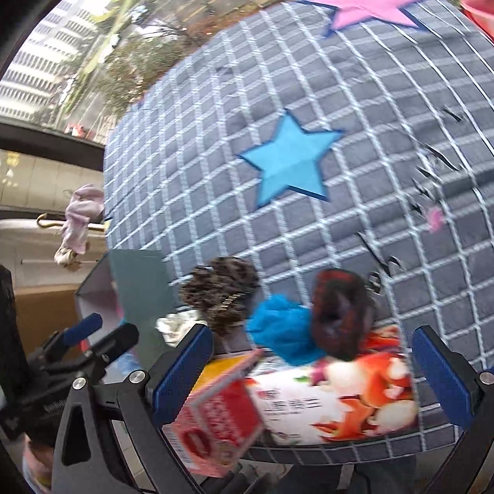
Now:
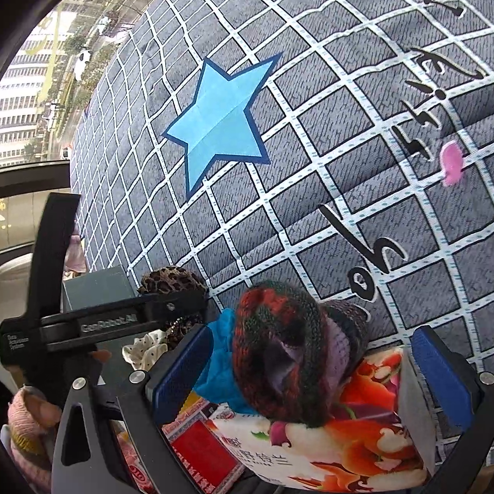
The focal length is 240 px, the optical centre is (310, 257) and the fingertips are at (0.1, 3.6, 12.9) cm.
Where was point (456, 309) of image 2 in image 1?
[429, 303]
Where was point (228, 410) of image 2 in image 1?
[271, 366]
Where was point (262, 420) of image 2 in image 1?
[305, 366]
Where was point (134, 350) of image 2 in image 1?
[169, 323]
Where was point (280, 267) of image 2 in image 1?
[324, 267]
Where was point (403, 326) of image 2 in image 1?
[397, 312]
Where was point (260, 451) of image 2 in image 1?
[294, 397]
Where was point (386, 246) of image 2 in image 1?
[392, 261]
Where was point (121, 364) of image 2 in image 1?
[153, 332]
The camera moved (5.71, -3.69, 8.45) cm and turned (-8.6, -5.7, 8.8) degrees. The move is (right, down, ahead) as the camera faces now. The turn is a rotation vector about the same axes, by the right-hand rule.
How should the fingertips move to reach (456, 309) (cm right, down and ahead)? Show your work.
Same point in image 1: (429, 303)
Lens distortion: large, but it mostly cancels out here
Without the rotation = (429, 303) rotated by (8.6, 5.7, -8.8) degrees = (462, 247)
Parallax in y = 247 - 309 = -62 px
Pixels from centre = 247 - 257 = -10 px
Depth = (focal length × move down - pixels from centre × move ahead) / parallax = (240 × (-3.69) - (-10) × 8.45) / (-62) = (-885.6 - (-84.5)) / (-62) = -801.1 / (-62) = 12.9 cm
Right of the camera ≈ 9.2 cm
Down from the camera ≈ 3.3 cm
From the fingertips = (right, down, depth) - fingertips = (9.2, 3.3, 12.9) - (0.1, 3.6, 12.9) = (9.1, -0.3, 0.0) cm
Would the fingertips close on that exact spot? no
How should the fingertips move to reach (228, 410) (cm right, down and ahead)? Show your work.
Same point in image 1: (271, 366)
Lens distortion: too large to triangulate
Depth ≈ 15.0 cm
Right of the camera ≈ -6.3 cm
Down from the camera ≈ 11.8 cm
From the fingertips = (right, down, depth) - fingertips = (-6.3, 11.8, 15.0) - (0.1, 3.6, 12.9) = (-6.4, 8.2, 2.1) cm
Would the fingertips close on that exact spot? no
